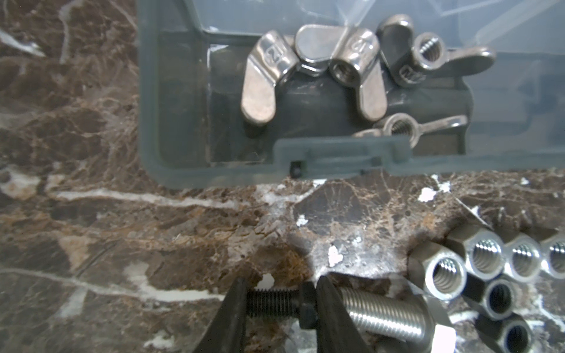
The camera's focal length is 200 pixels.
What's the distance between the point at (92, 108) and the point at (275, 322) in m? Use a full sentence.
Measured point to point, the point at (92, 108) and the point at (275, 322) are 0.131 metres apart.
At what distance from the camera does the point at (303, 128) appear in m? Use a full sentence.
The scene depth at the point at (303, 128) is 0.103 metres.
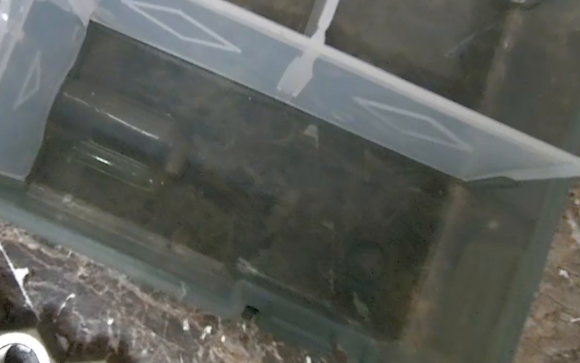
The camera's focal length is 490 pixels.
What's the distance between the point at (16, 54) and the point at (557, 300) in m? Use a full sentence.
Measured point to point, the point at (16, 54) and the point at (557, 300) are 0.192 metres apart.
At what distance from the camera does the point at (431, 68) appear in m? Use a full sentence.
The scene depth at the point at (431, 68) is 0.186 metres.
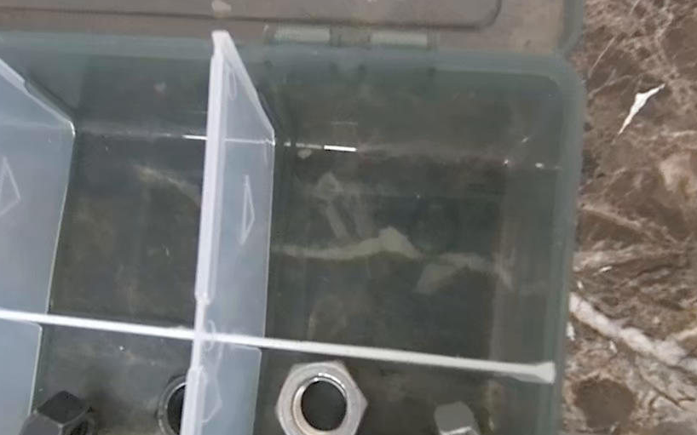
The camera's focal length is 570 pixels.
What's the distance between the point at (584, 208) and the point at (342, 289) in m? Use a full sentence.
Measured point to point, the point at (584, 208) and the point at (342, 289) are 0.075 metres apart.
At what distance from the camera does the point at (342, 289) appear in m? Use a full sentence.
The scene depth at the point at (342, 289) is 0.175 metres.
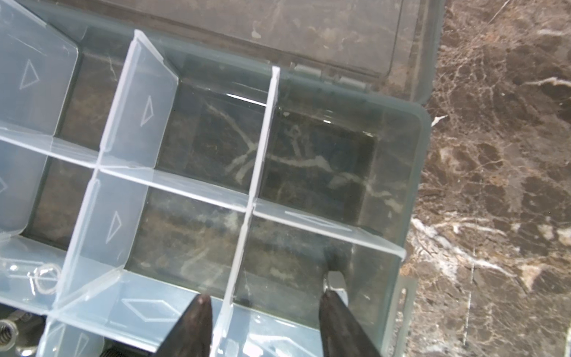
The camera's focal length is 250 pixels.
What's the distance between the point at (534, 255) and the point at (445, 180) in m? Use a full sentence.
Measured point to point, the point at (534, 255) and the point at (445, 180) are 0.072 metres apart.
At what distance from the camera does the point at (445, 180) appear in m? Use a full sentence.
The scene depth at the point at (445, 180) is 0.178 metres.
